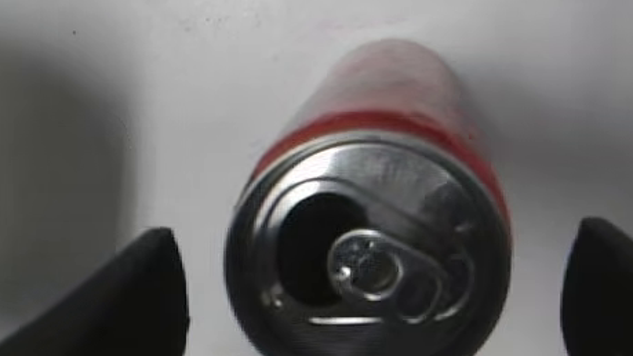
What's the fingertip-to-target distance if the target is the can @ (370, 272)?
approx. 6 mm
